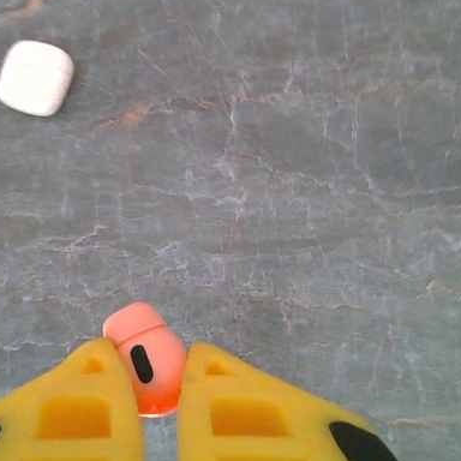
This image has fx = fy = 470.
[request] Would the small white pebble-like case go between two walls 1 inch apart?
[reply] no
